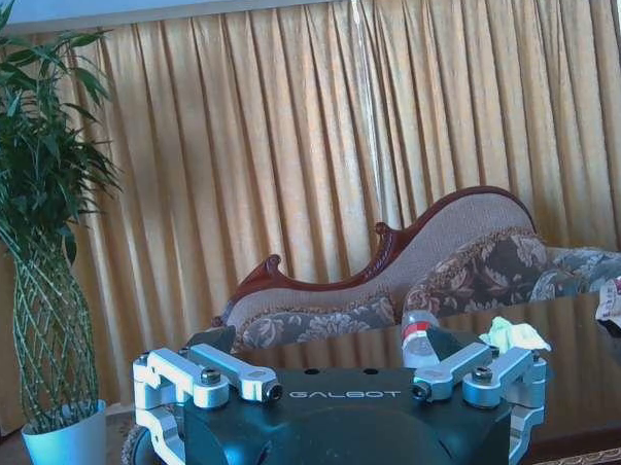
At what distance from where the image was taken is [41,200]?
5.492 feet

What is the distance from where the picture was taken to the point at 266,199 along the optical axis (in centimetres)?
251.6

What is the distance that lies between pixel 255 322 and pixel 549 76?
8.153ft

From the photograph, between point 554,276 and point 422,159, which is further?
point 422,159

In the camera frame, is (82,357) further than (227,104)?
No

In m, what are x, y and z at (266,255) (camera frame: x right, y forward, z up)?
(-0.274, 2.517, -0.144)

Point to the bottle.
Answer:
[420,337]

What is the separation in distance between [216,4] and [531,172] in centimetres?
223.8

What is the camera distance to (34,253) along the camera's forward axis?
1739mm

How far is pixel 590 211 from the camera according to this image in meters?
2.720

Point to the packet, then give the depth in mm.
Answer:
(619, 295), 691 mm

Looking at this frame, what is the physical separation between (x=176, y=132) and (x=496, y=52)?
210.4 centimetres

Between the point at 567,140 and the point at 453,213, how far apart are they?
1.303 meters

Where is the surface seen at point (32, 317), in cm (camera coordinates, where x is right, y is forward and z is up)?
(-117.0, 169.3, -35.8)

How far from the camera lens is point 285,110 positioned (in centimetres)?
250.7

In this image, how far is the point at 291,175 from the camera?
251.6 centimetres

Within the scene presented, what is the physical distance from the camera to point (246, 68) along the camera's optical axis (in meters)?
2.484

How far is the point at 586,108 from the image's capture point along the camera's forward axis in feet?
8.830

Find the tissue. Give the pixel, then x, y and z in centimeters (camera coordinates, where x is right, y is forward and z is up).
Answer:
[513,333], at (31.5, 62.4, -15.8)

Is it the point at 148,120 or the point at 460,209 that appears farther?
the point at 148,120
